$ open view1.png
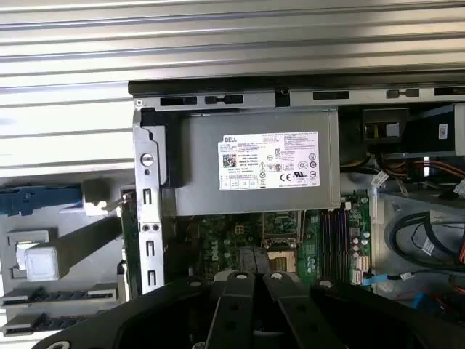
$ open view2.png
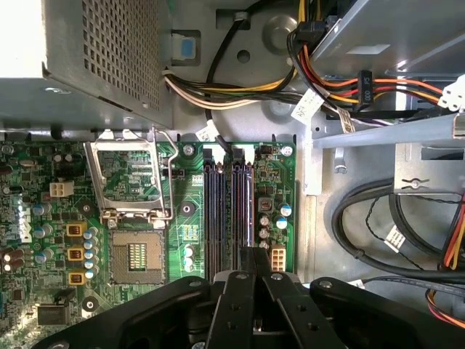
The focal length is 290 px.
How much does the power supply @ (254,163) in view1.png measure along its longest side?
12.2 cm

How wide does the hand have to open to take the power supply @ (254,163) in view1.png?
7.7 cm

